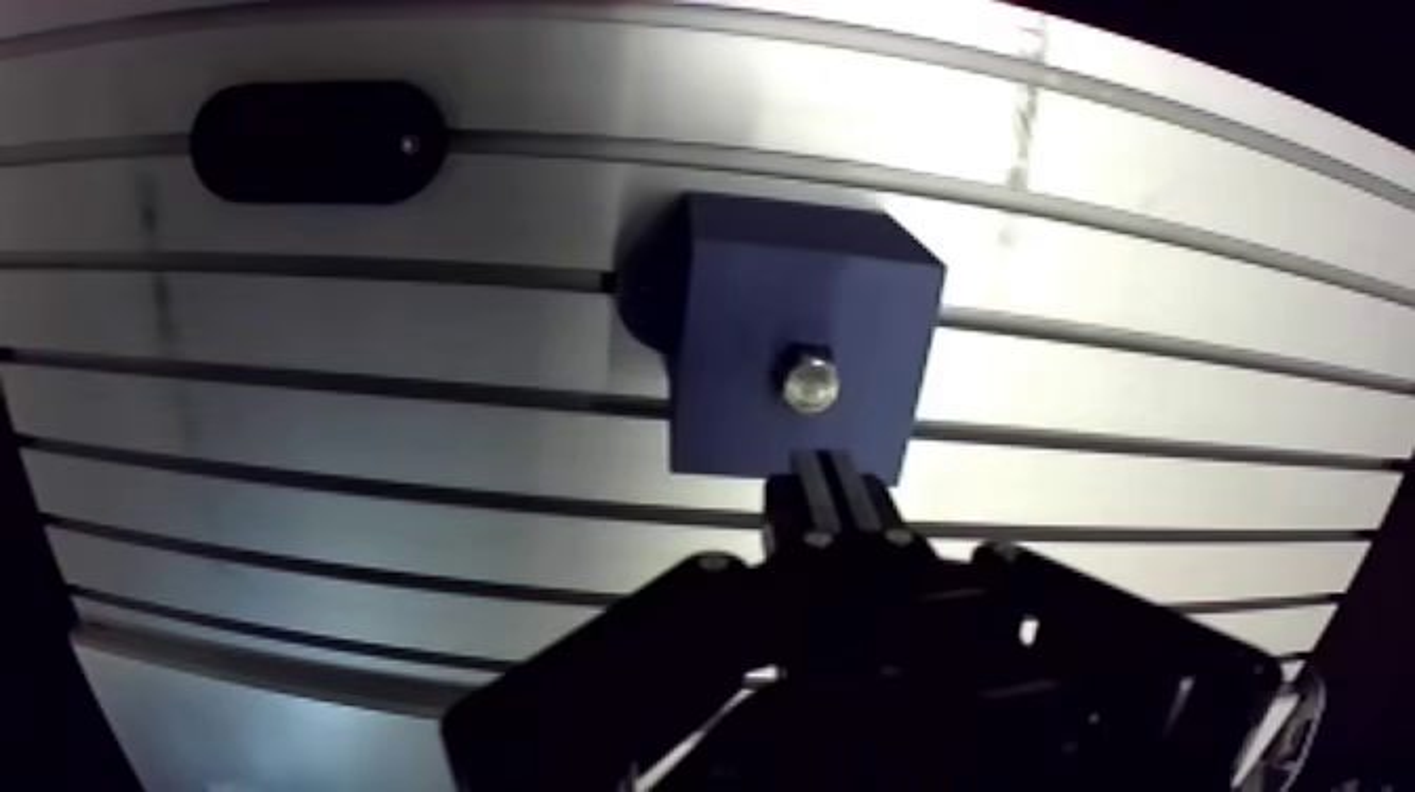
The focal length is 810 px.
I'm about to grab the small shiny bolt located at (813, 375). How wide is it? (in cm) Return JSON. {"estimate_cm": 1.6}
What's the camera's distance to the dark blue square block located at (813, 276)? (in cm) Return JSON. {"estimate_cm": 22.3}
